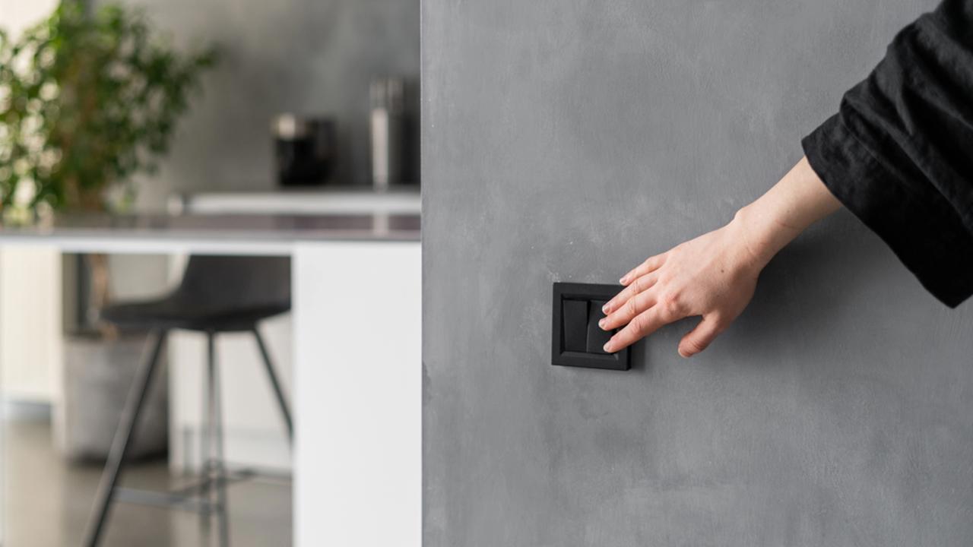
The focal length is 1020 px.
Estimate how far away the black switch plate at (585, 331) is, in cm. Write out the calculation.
Edge pixels: (591, 283), (591, 368)
True size ≈ 8.1 cm
Size in pixels = 368 − 283 = 85 px
Depth = focal length × true size ÷ size in pixels = 1020 × 8.1 ÷ 85 = 97.2 cm
